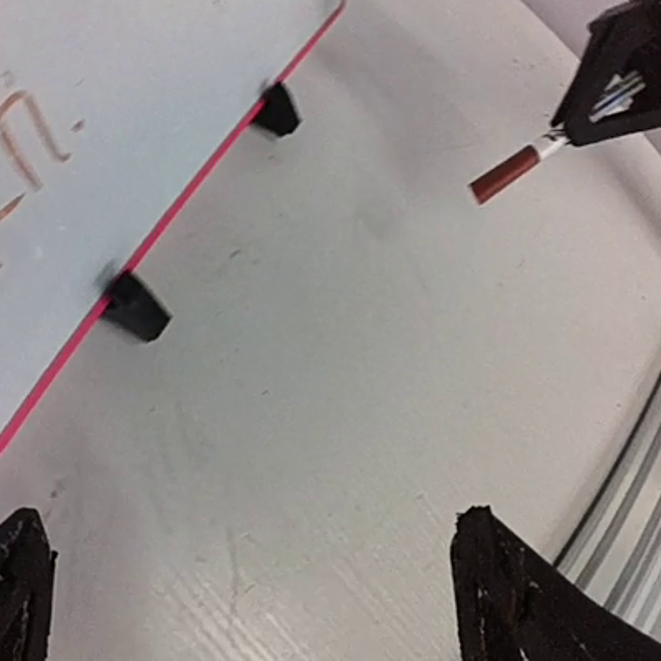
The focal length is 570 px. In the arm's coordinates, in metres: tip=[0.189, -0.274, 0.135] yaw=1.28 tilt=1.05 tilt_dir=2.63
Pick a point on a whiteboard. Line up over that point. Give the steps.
Whiteboard: pixel (0, 58)
Where the gripper would land: (136, 551)
Gap right in the picture ≈ -0.079 m
Gap up in the picture ≈ 0.131 m
Picture right, in the arm's axes = (cos(yaw), sin(yaw)) = (cos(1.28), sin(1.28)) = (0.287, 0.958)
Picture up, in the arm's axes = (-sin(yaw), cos(yaw)) = (-0.958, 0.287)
Move = gap right · picture right + gap up · picture up = -0.079 · (0.287, 0.958) + 0.131 · (-0.958, 0.287) = (-0.148, -0.038) m
Goal = tip + move = (0.189, -0.274) + (-0.148, -0.038) = (0.041, -0.312) m
Distance to move = √((-0.148)² + (-0.038)²) = 0.153 m
Lined up before moving (within 0.02 m)? 0.153 ≥ 0.02, so no
